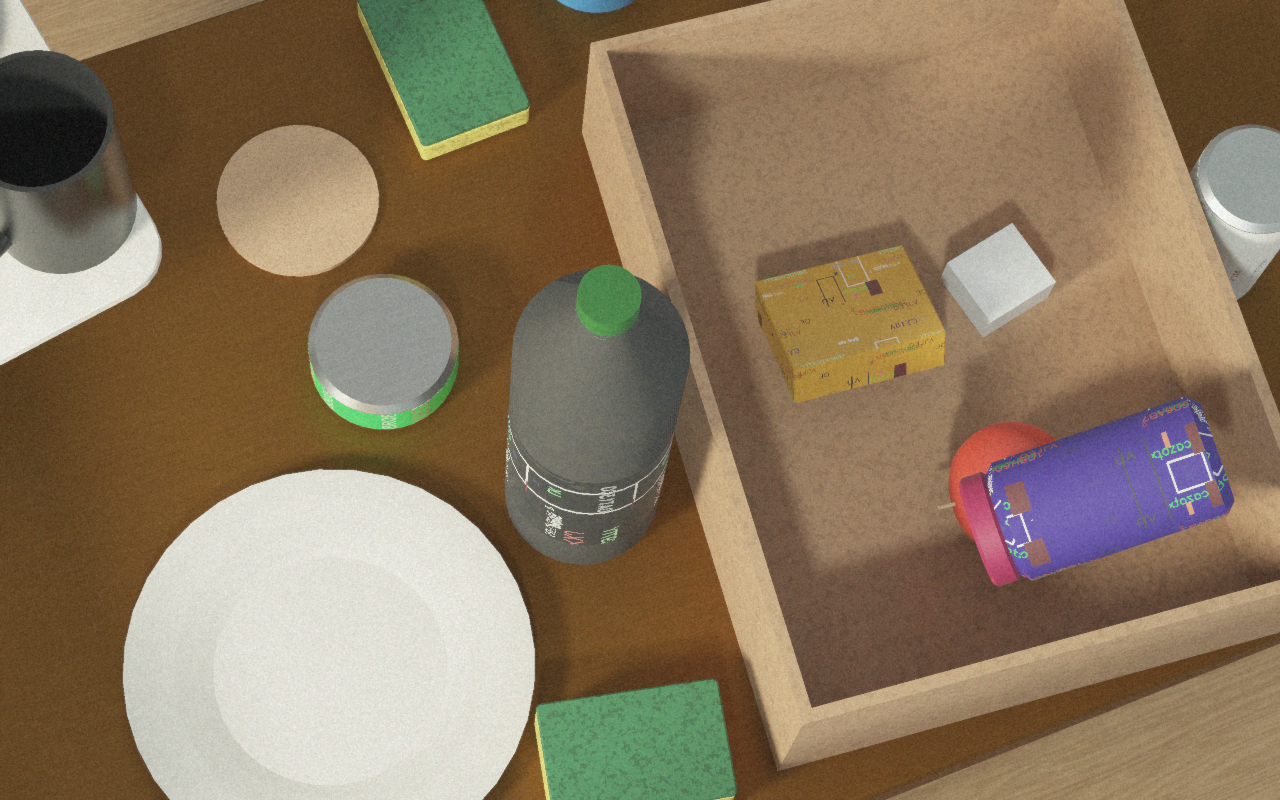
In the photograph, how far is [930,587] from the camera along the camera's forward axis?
160.1 centimetres

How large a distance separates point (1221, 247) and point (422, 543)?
479mm

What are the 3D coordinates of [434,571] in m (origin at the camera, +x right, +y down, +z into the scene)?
(-0.115, 0.096, 1.580)

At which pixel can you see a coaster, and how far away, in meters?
(297, 200), 1.653 meters

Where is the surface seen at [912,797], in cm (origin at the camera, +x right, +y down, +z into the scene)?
(21.2, 30.9, 219.2)

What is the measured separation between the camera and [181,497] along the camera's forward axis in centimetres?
159.5

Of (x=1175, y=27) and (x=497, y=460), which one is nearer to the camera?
(x=497, y=460)

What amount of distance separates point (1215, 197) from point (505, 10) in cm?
44.3

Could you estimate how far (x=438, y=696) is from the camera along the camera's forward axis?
1563 mm

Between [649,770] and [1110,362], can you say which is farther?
[1110,362]

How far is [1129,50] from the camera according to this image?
5.214ft

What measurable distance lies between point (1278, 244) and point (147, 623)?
2.185ft

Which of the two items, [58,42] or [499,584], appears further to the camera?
[58,42]

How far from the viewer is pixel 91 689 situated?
1.556 metres

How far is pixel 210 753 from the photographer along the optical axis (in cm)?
153.9

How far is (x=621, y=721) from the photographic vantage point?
152.8 cm

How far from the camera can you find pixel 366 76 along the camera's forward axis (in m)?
1.686

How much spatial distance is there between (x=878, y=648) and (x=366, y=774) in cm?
29.4

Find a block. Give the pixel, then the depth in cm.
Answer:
(997,280), 163.7 cm
